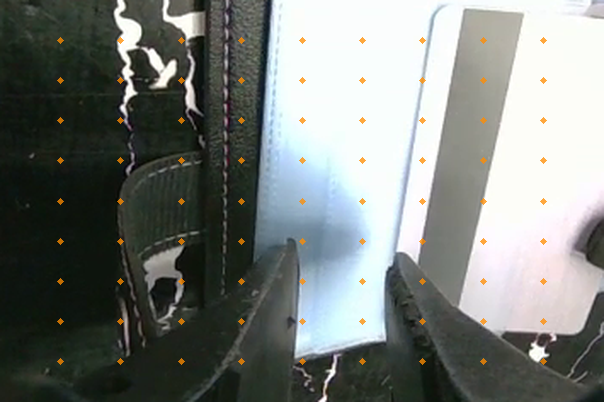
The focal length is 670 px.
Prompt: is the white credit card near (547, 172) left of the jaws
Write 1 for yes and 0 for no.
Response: 0

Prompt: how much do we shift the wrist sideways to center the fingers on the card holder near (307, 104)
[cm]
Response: 0.6 cm left.

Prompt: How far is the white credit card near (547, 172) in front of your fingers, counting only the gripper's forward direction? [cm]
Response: About 2.0 cm.

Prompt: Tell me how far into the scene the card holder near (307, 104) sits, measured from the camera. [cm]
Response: About 13.5 cm.

